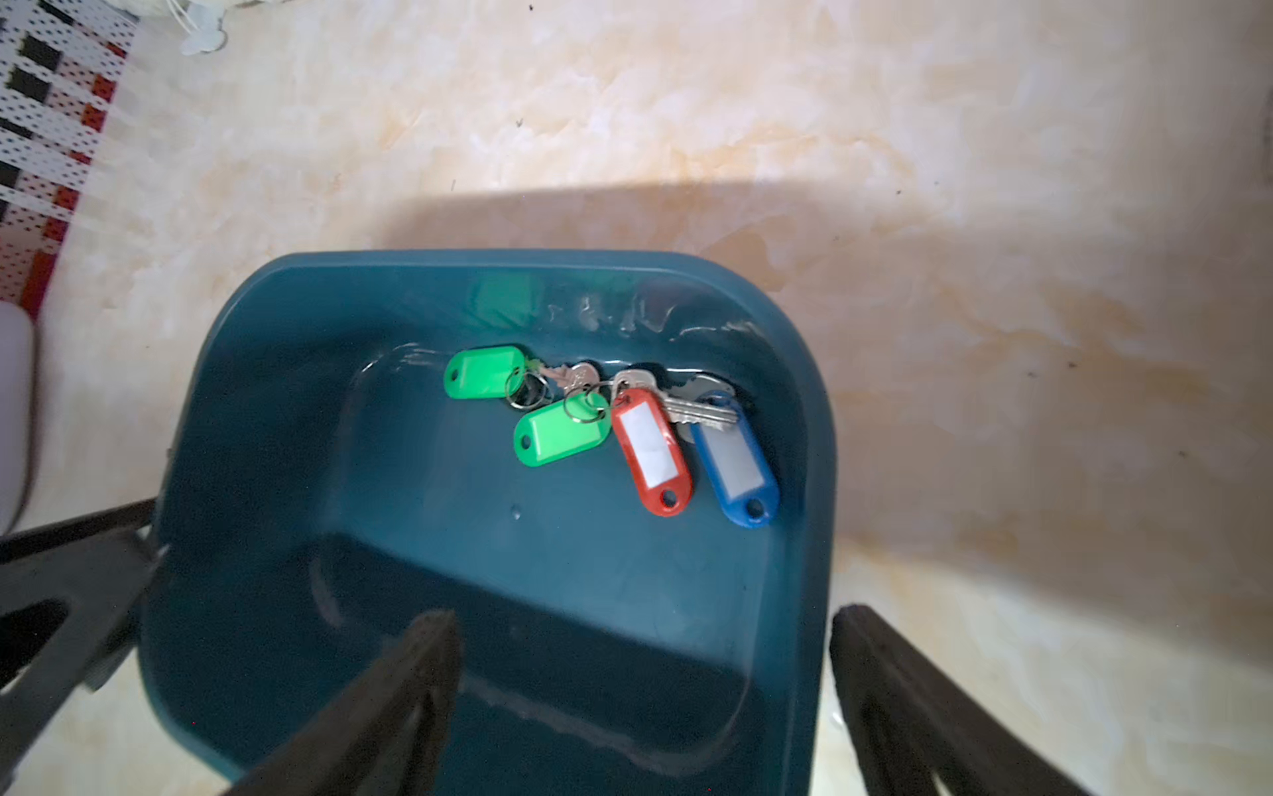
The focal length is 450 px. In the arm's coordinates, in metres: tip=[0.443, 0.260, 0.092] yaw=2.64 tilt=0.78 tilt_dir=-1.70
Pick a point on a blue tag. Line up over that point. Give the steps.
Blue tag: at (731, 454)
Spot straight below the gripper: (709, 593)
Offset right in the image ≈ 0.012 m
Offset up in the image ≈ 0.045 m
Image right, in the arm's axes = (cos(yaw), sin(yaw)) = (cos(2.64), sin(2.64)) = (-0.877, 0.481)
Image up, in the arm's axes = (-sin(yaw), cos(yaw)) = (-0.481, -0.877)
Move = offset right × image right + offset up × image up = 0.012 × (-0.877, 0.481) + 0.045 × (-0.481, -0.877) = (-0.032, -0.034) m
New position = tip + move = (0.443, 0.260) + (-0.032, -0.034) = (0.411, 0.226) m
Distance to move = √((-0.032)² + (-0.034)²) = 0.047 m
Lined up to begin with (within 0.02 m)? 0.047 ≥ 0.02, so no
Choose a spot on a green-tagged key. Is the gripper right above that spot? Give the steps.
Green-tagged key: at (550, 438)
Spot straight below the gripper: (709, 593)
Offset right in the image ≈ -0.062 m
Offset up in the image ≈ 0.054 m
Image right, in the arm's axes = (cos(yaw), sin(yaw)) = (cos(2.64), sin(2.64)) = (-0.877, 0.481)
Image up, in the arm's axes = (-sin(yaw), cos(yaw)) = (-0.481, -0.877)
Move = offset right × image right + offset up × image up = -0.062 × (-0.877, 0.481) + 0.054 × (-0.481, -0.877) = (0.028, -0.077) m
New position = tip + move = (0.443, 0.260) + (0.028, -0.077) = (0.471, 0.183) m
Distance to move = √(0.028² + (-0.077)²) = 0.082 m
Lined up (within 0.02 m)? 0.082 ≥ 0.02, so no
